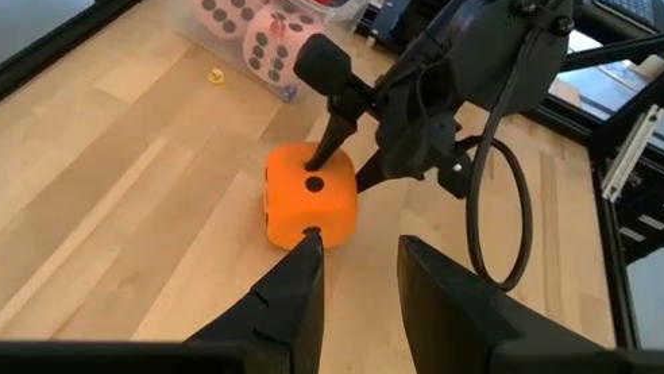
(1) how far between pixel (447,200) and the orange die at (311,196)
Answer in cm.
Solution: Just about 24.3 cm.
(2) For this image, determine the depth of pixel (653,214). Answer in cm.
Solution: 78.8 cm from the camera.
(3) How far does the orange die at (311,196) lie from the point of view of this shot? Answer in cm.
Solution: The camera is 38.1 cm from the orange die at (311,196).
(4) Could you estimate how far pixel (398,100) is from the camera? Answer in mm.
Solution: About 335 mm from the camera.
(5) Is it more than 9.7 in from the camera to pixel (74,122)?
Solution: Yes
